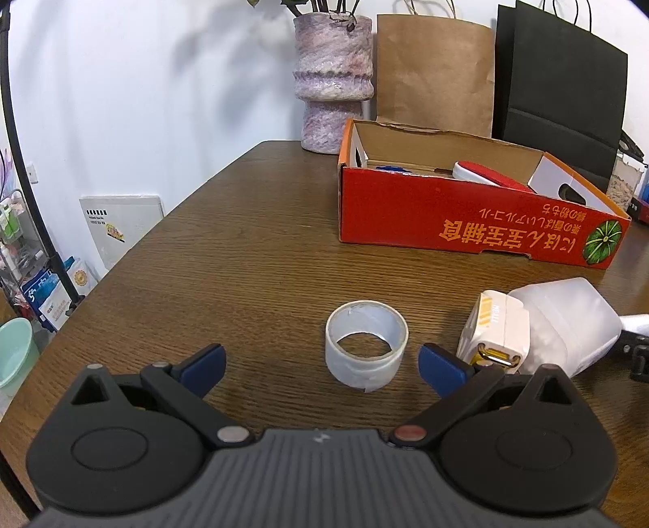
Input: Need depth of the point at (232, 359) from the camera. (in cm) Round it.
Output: 17 cm.
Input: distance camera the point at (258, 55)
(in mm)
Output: 478 mm.
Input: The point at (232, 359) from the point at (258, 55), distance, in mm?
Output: 576 mm.
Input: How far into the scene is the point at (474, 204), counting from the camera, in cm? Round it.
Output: 22 cm.
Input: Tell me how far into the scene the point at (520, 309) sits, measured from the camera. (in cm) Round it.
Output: 14 cm.
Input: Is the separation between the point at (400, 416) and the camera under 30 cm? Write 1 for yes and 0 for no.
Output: 1
